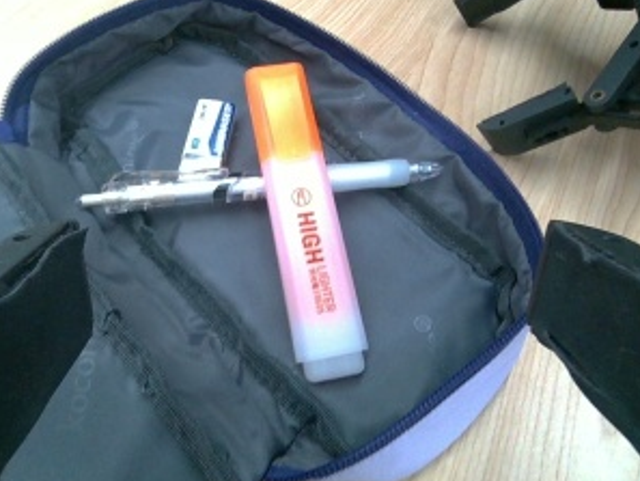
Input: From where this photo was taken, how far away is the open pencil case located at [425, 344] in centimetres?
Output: 17.5
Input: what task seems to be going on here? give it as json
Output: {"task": "packing or unpacking stationery in a pencil case"}
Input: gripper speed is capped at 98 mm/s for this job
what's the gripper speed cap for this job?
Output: the gripper speed is capped at 98 mm/s.
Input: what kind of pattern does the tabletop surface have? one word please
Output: woodgrain
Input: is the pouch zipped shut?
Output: no, it's open
